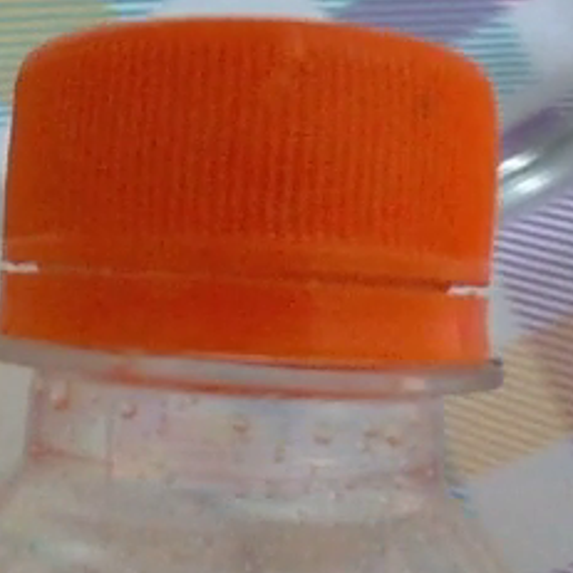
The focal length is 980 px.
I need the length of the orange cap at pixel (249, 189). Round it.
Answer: 4 cm.
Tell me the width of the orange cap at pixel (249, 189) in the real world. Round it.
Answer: 2 cm.
